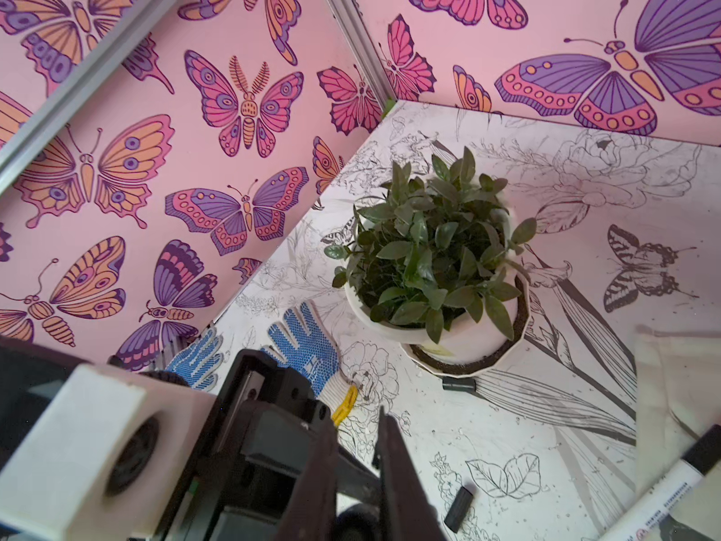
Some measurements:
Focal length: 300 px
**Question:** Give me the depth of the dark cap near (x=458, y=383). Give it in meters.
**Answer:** about 0.340 m

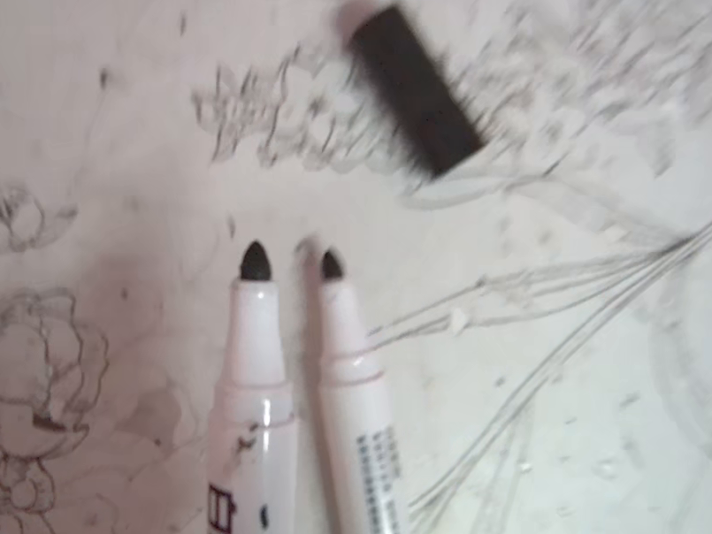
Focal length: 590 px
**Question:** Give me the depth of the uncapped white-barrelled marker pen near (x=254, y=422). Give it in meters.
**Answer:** about 0.084 m

